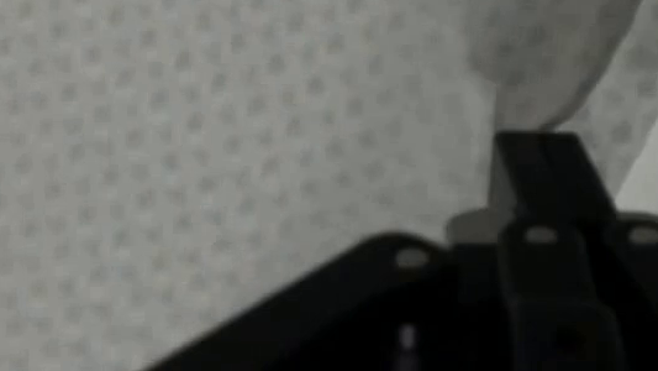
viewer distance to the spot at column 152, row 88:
0.202 m
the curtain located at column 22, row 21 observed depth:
0.202 m
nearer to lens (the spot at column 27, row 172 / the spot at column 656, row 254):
The spot at column 656, row 254
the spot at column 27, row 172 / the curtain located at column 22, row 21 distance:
0.034 m
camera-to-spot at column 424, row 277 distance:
0.115 m
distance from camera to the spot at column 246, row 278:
0.206 m
